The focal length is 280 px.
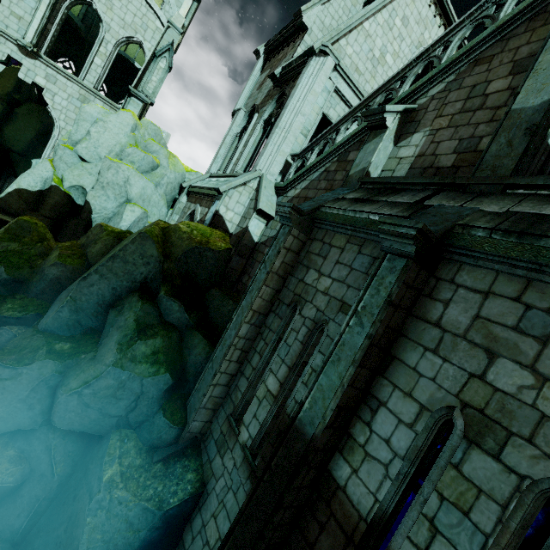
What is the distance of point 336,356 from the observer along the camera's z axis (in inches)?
163

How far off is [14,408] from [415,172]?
10260mm

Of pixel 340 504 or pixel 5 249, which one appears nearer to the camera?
pixel 340 504

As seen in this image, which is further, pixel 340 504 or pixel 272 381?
pixel 272 381

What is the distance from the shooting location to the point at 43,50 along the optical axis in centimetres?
1655

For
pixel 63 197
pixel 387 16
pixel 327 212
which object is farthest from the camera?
pixel 63 197

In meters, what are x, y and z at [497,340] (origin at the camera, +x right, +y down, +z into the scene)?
(2.60, 0.77, 3.22)

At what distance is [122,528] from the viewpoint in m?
5.25

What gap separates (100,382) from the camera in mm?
6008

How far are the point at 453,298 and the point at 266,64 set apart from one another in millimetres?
19035

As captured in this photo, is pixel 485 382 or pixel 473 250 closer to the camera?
pixel 485 382

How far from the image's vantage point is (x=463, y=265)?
3797 millimetres

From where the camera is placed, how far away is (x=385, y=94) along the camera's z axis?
7996 mm

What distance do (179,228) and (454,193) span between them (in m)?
7.04

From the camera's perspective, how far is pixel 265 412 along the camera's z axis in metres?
5.59

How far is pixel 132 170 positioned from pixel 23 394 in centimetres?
1144

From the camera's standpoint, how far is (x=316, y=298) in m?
5.69

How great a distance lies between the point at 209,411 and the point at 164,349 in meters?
1.87

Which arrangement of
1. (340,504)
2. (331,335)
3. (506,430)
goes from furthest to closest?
(331,335), (340,504), (506,430)

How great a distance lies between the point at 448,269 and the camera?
12.9ft

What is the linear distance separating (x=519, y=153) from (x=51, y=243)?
11.9m

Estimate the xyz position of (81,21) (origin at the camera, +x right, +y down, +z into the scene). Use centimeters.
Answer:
(-1835, -2397, 2605)

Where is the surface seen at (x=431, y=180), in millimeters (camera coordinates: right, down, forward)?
(3039, -1823, 5328)
